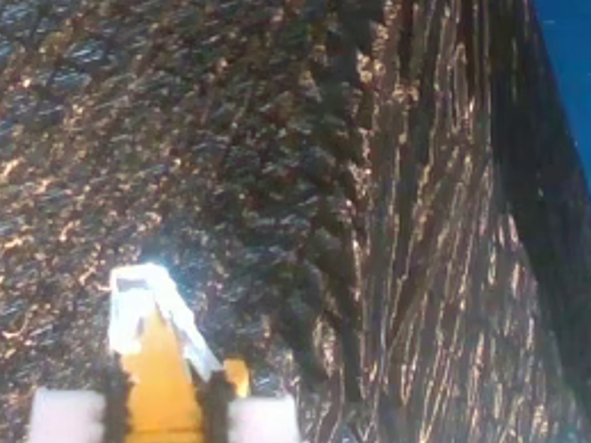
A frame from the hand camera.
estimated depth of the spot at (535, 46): 370 millimetres
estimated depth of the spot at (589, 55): 425 millimetres
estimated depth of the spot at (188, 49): 334 millimetres
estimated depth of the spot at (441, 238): 352 millimetres
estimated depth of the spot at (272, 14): 342 millimetres
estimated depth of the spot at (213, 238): 331 millimetres
